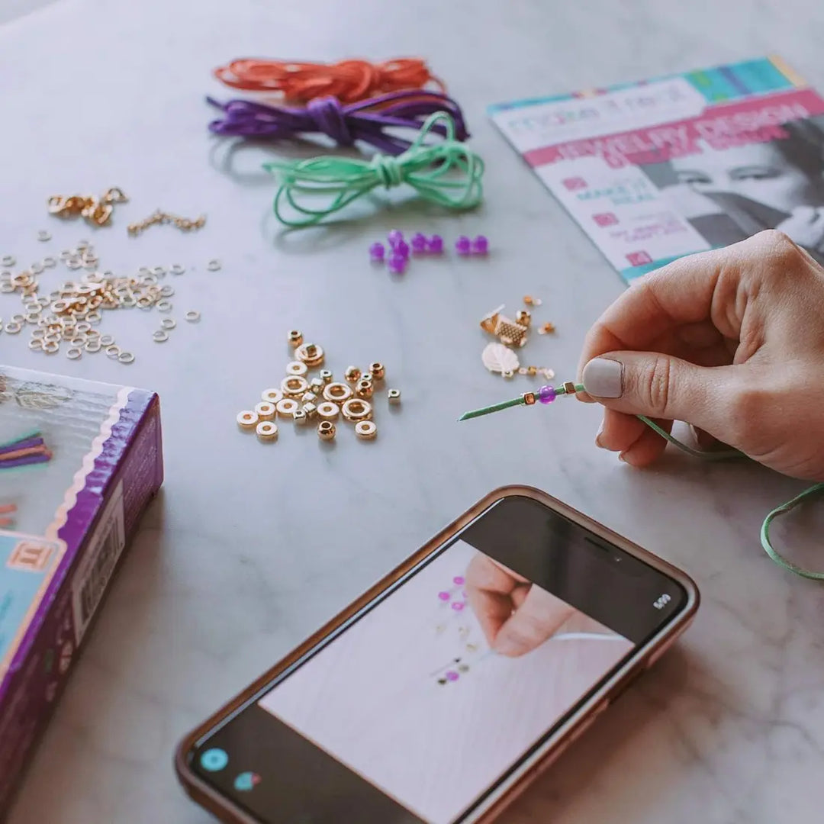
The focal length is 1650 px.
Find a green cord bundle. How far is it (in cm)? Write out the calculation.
Position in the image: (361, 177)
Endpoints: (275, 195), (483, 162)
Apparent size = sqrt((483 - 275)**2 + (195 - 162)**2) = 211 px
Physical size ~ 9.7 cm
Distance from the camera = focal length * physical size / apparent size = 1650 * 9.7 / 211 = 75.9 cm
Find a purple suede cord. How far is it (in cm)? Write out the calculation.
Position in the image: (339, 119)
Endpoints: (208, 126), (463, 119)
Apparent size = sqrt((463 - 208)**2 + (126 - 119)**2) = 255 px
Physical size ~ 12.2 cm
Distance from the camera = focal length * physical size / apparent size = 1650 * 12.2 / 255 = 78.9 cm
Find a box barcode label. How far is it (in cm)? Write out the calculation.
Position in the image: (98, 564)
Endpoints: (75, 642), (121, 482)
Apparent size = sqrt((121 - 75)**2 + (642 - 482)**2) = 166 px
Physical size ~ 5.7 cm
Distance from the camera = focal length * physical size / apparent size = 1650 * 5.7 / 166 = 56.7 cm
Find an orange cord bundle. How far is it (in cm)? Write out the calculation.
Position in the image: (326, 78)
Endpoints: (214, 74), (442, 82)
Apparent size = sqrt((442 - 214)**2 + (82 - 74)**2) = 228 px
Physical size ~ 11.2 cm
Distance from the camera = focal length * physical size / apparent size = 1650 * 11.2 / 228 = 81.1 cm
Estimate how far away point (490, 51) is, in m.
0.868
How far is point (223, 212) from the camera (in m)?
0.752
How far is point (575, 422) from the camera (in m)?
0.663
